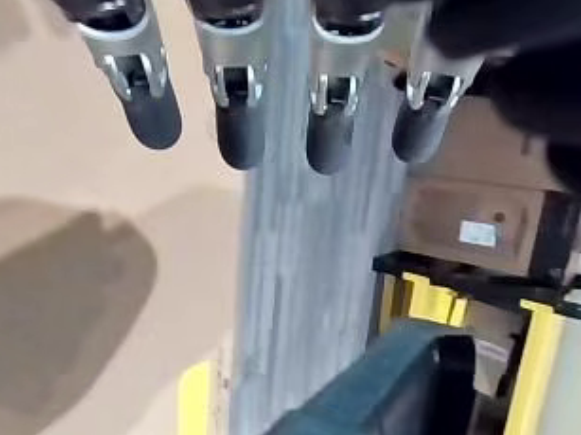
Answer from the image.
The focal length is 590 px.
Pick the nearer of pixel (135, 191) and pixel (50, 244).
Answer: Pixel (50, 244)
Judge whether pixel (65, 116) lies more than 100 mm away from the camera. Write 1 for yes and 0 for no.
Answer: 1
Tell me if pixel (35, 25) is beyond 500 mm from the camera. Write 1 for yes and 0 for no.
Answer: 0
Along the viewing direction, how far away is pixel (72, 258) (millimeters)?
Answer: 332 mm
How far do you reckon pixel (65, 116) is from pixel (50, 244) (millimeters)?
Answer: 67 mm
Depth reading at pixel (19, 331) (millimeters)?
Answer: 308 mm
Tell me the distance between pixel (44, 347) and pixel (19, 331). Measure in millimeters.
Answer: 21 mm
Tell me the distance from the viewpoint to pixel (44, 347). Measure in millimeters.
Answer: 324 mm
